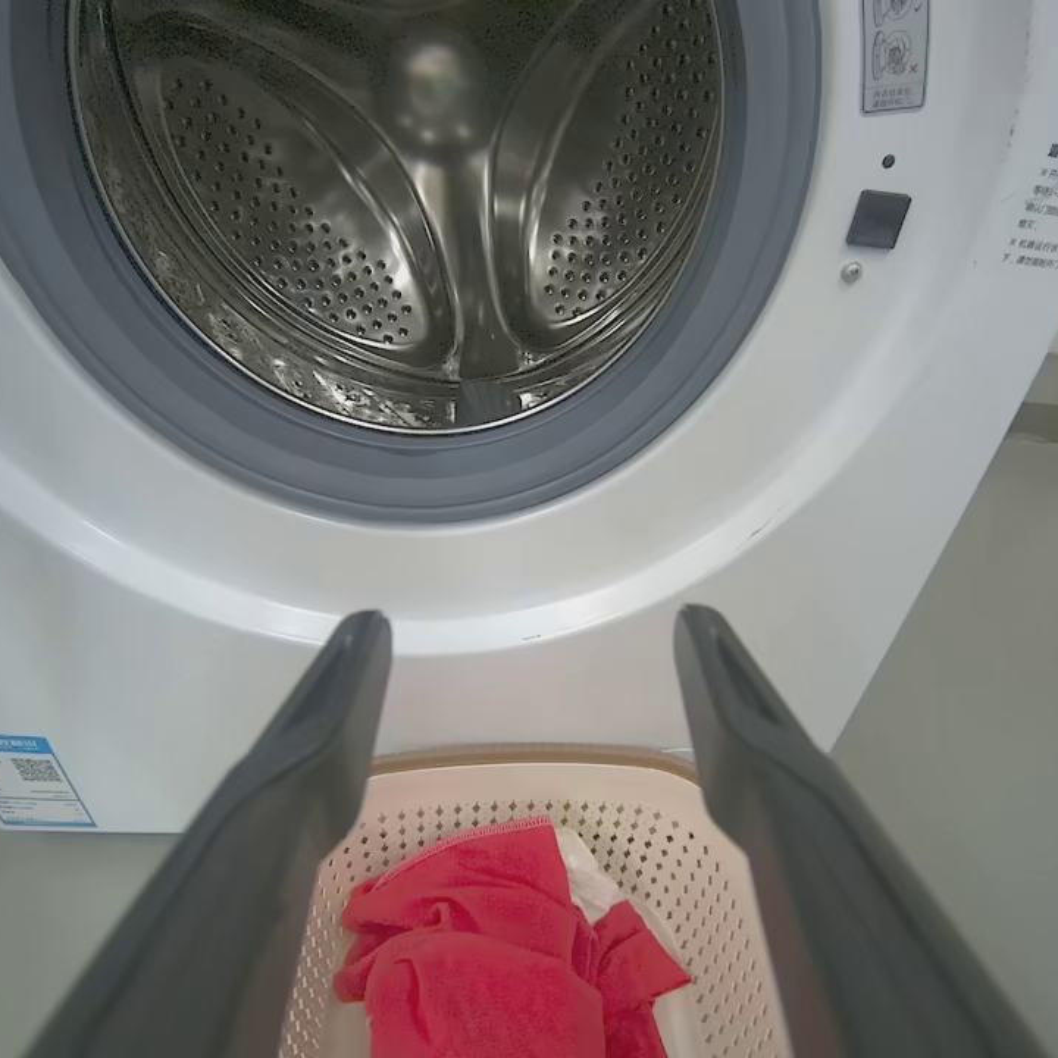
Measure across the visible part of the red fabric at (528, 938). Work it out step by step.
True size ≈ 19.1 cm
Opposite edges: (356, 938), (656, 938)
Apparent size = 656 - 356 = 300 px
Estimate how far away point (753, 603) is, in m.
0.394
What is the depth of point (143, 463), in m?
0.339
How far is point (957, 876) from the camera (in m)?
0.540
